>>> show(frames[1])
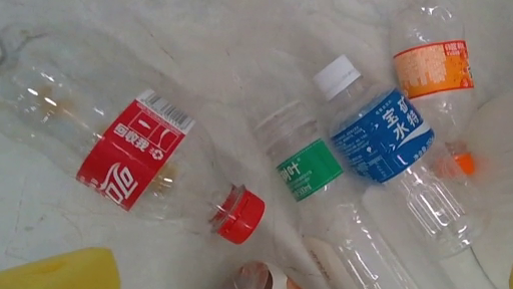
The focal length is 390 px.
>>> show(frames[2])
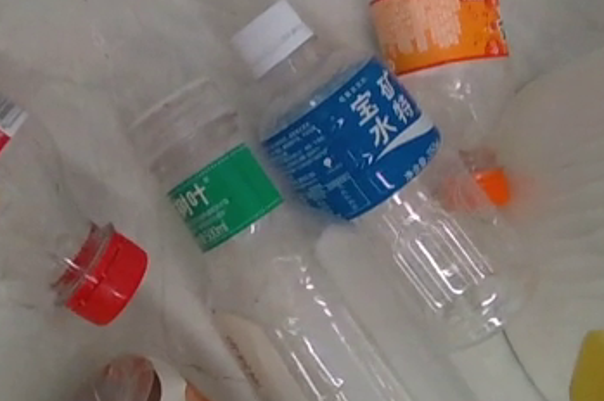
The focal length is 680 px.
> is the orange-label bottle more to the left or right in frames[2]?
Right.
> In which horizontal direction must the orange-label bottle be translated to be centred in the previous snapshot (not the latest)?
Left.
